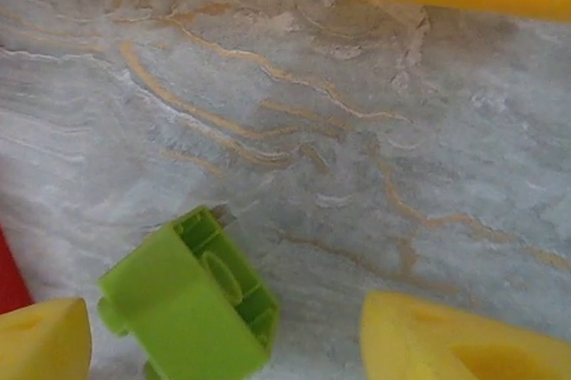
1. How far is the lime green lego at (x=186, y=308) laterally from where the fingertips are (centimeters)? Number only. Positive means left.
+0.7
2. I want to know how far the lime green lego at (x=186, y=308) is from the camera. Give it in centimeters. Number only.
9.4
